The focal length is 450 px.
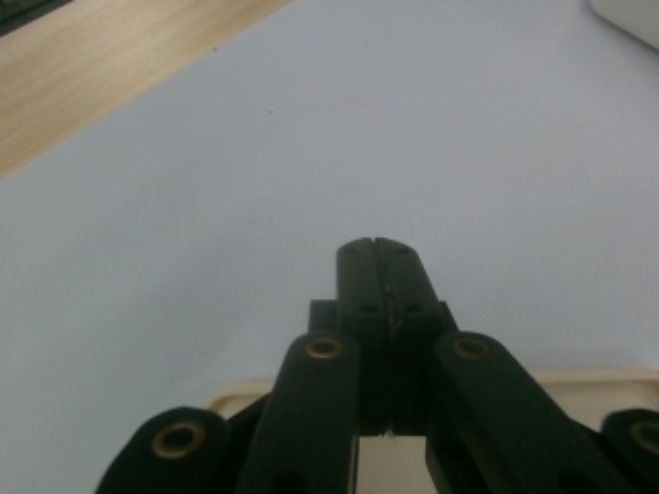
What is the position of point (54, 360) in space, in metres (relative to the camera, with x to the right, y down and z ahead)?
(-0.096, 0.040, 0.155)

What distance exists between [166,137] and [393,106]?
0.338 feet

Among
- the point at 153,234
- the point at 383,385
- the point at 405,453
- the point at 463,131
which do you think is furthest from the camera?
the point at 463,131

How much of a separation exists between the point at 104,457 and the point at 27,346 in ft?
0.159

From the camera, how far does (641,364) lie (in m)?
0.167

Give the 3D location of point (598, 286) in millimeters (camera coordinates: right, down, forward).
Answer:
(107, 16, 178)

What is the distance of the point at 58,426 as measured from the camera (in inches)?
5.78

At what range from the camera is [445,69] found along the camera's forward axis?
0.720 ft

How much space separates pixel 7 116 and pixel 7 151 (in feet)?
0.070

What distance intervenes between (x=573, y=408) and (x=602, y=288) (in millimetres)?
50

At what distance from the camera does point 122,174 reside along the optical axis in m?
0.186

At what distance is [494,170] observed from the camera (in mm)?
197

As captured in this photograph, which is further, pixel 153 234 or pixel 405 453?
pixel 153 234

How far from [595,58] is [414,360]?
22.6 centimetres

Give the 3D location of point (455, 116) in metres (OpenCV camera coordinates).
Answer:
(0.058, -0.060, 0.208)

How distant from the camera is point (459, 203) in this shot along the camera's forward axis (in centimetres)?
19.0

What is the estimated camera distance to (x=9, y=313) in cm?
16.0

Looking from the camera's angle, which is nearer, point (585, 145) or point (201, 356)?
point (201, 356)

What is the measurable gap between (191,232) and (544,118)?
169mm

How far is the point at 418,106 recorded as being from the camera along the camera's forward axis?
0.686 ft

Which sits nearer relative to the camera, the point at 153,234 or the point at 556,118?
the point at 153,234

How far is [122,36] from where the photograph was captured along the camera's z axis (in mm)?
244

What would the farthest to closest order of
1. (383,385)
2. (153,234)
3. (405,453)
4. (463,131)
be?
1. (463,131)
2. (153,234)
3. (405,453)
4. (383,385)
